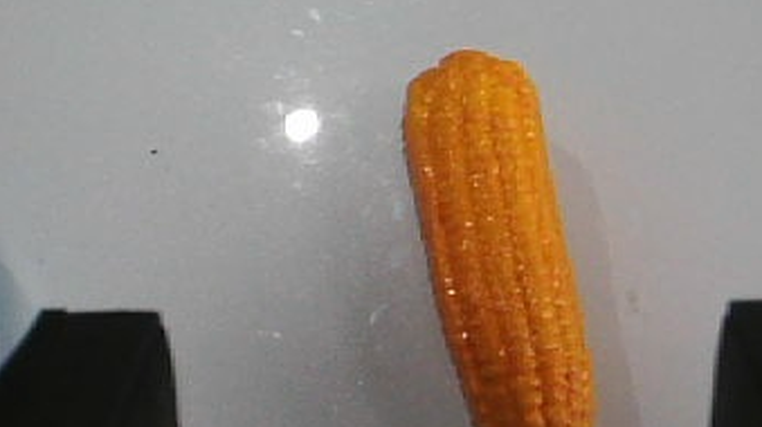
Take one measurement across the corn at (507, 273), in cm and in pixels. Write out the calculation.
Real size: about 4.1 cm
Edges: (433, 289), (570, 260)
Size in pixels = sqrt((570 - 433)^2 + (289 - 260)^2) = 140 px
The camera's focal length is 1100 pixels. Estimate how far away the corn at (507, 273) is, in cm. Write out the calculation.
Depth = focal length * real size / size in pixels = 1100 * 4.1 / 140 = 32.2 cm
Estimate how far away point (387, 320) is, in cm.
36.3
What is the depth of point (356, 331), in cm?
36.3
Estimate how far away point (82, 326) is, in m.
0.105
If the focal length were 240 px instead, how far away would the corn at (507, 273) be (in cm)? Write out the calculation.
Depth = focal length * real size / size in pixels = 240 * 4.1 / 140 = 7.0 cm
